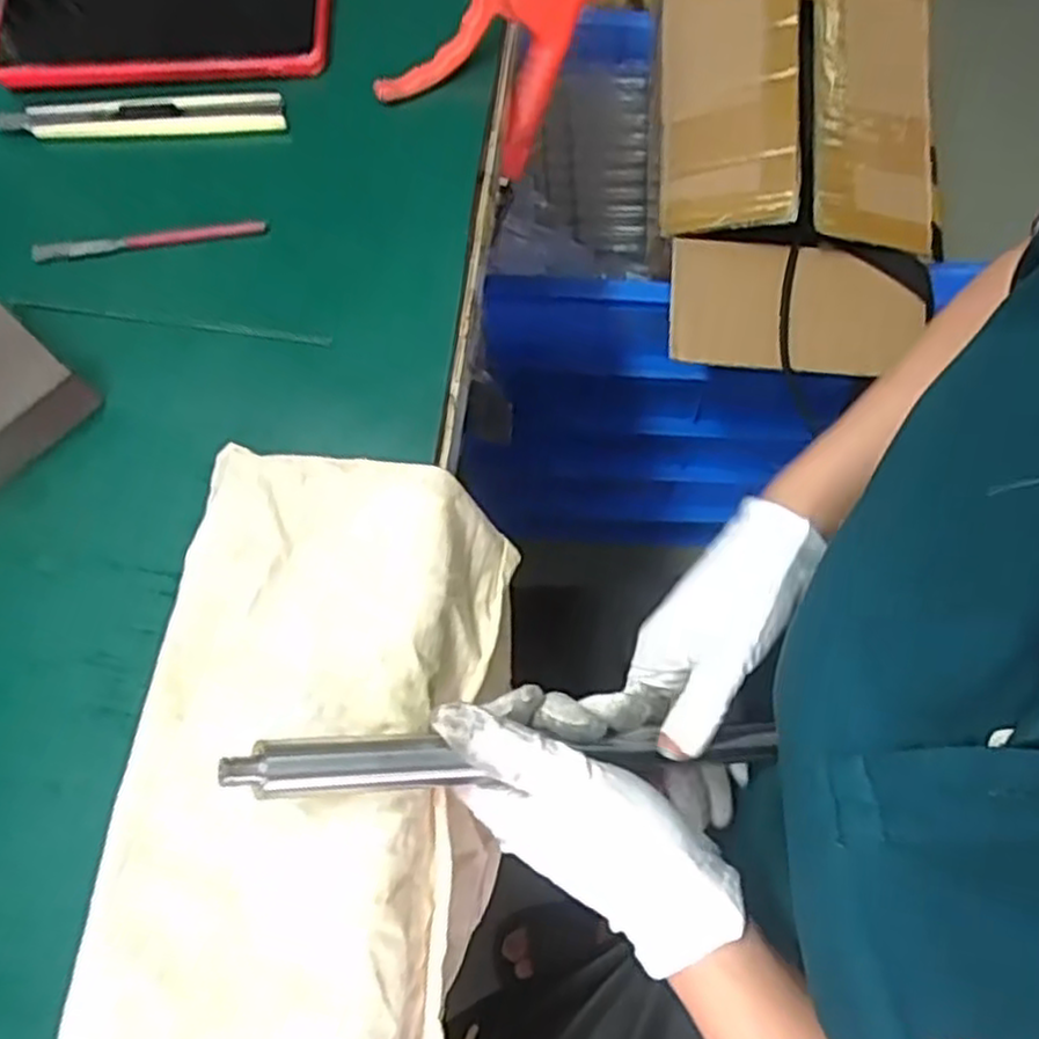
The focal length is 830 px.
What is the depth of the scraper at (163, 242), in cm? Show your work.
Edge pixels: (32, 255), (269, 228)
Physical size: about 11.0 cm
Size in pixels = sqrt((269 - 32)^2 + (255 - 228)^2) = 239 px
Depth = focal length * physical size / size in pixels = 830 * 11.0 / 239 = 38.2 cm
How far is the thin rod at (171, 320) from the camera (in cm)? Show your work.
Edge pixels: (14, 304), (332, 343)
Physical size: about 14.3 cm
Size in pixels = sqrt((332 - 14)^2 + (343 - 304)^2) = 320 px
Depth = focal length * physical size / size in pixels = 830 * 14.3 / 320 = 37.1 cm
